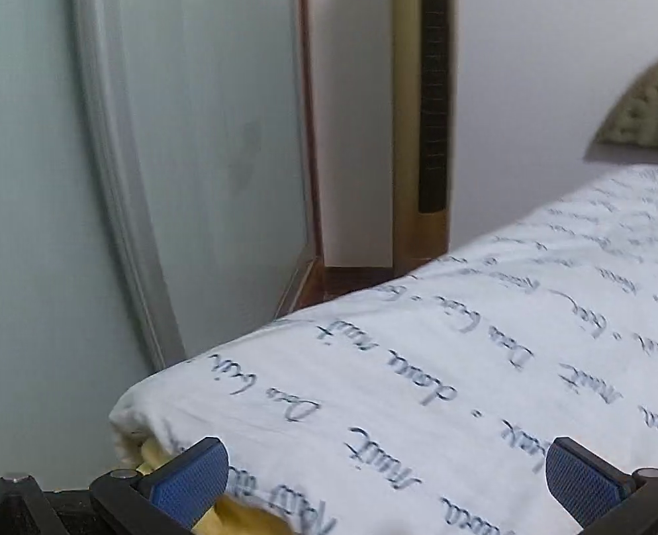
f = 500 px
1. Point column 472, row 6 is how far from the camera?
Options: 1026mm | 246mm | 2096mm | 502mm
1026mm
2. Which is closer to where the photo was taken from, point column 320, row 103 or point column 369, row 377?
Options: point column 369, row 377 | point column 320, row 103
point column 369, row 377
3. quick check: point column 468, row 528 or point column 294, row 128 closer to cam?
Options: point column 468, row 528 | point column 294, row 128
point column 468, row 528
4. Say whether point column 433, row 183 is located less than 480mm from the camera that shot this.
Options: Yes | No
No
